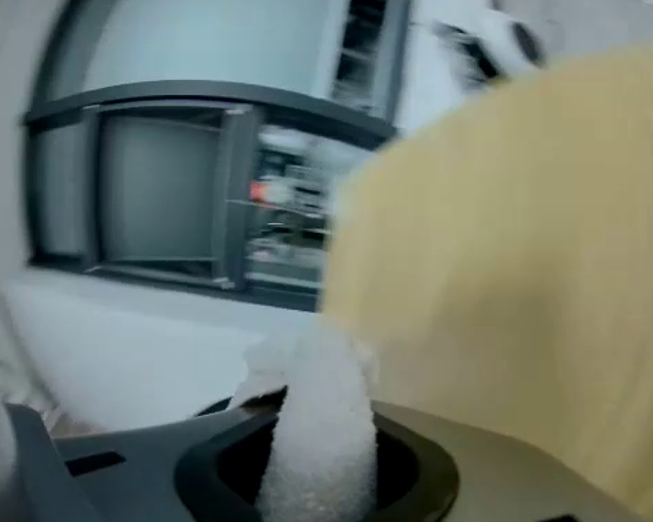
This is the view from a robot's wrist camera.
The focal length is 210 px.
Query: Identify whichever of the surface at [131, 291] and the surface at [438, 277] lies farther from the camera. Use a full sentence.
Result: When the surface at [131, 291] and the surface at [438, 277] are compared by camera distance, the farther is the surface at [131, 291].
Query: Next, the distance between the surface at [438, 277] and the surface at [269, 116]. Use inches. Use a full sentence.
Result: The direct distance between the surface at [438, 277] and the surface at [269, 116] works out to 40.8 in.
Query: For this photo, is the surface at [404, 252] or the surface at [182, 346] closer to the camera? Use a full sentence.
Result: Between the surface at [404, 252] and the surface at [182, 346], the lens is nearest to the surface at [404, 252].
Query: Looking at this photo, what's the depth of the surface at [420, 194]? Use inches. Use a full sentence.
Result: From where the picture was taken, the surface at [420, 194] is about 8.0 in away.
Query: Distance to the surface at [269, 116] exceeds distance to the surface at [495, 152] by how much? Use inches. Use a full sentence.
Result: The camera's distance to the surface at [269, 116] is greater than its distance to the surface at [495, 152] by 29.2 in.
Query: Estimate how far the surface at [420, 194] lies from the surface at [404, 252] in the physical scene. Use inches. Use a full sentence.
Result: The distance of the surface at [404, 252] from the surface at [420, 194] is about 2.5 in.
